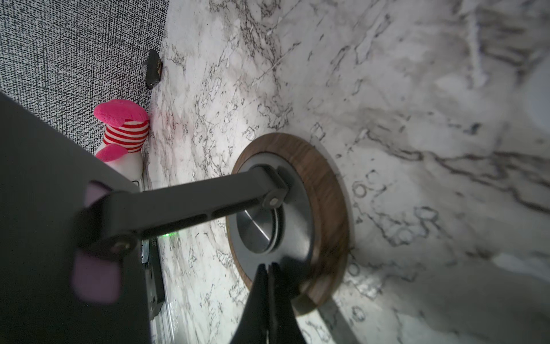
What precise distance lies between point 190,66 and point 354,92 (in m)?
0.233

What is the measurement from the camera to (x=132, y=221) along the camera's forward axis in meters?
0.062

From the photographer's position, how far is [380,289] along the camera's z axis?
2.91 inches

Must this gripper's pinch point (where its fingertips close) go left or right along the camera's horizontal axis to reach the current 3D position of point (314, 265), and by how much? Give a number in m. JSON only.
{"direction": "right", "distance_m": 0.019}

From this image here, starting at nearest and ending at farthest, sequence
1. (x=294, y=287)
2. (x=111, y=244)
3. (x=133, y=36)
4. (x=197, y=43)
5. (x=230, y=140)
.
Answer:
(x=111, y=244) → (x=294, y=287) → (x=230, y=140) → (x=197, y=43) → (x=133, y=36)

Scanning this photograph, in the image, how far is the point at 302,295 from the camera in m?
0.086

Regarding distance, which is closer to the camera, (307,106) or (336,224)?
(336,224)

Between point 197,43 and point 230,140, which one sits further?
point 197,43

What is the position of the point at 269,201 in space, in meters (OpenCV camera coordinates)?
(0.001, 0.014, 0.086)

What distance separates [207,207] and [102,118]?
0.390m

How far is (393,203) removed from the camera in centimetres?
7.1

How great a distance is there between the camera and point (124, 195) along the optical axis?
67 mm

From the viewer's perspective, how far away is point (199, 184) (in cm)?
7.7

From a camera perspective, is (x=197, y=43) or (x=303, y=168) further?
(x=197, y=43)

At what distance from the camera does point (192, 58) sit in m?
0.246

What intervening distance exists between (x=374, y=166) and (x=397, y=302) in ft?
0.153

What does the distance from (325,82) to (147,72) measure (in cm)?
37.7

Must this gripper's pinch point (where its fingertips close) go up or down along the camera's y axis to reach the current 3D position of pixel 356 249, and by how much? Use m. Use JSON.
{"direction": "up", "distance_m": 0.018}

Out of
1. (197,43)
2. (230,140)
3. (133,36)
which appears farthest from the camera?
(133,36)

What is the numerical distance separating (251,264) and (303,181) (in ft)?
0.184

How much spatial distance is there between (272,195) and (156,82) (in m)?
0.389

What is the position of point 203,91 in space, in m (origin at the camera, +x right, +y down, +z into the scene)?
(-0.071, -0.078, 0.211)

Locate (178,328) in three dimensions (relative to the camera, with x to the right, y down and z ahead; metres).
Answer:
(-0.105, 0.178, 0.227)

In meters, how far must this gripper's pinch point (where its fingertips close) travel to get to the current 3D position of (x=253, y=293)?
0.024

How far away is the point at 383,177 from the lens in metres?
0.074

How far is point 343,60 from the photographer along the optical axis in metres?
0.089

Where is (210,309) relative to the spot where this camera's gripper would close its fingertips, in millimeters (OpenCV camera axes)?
(-52, 69, 77)
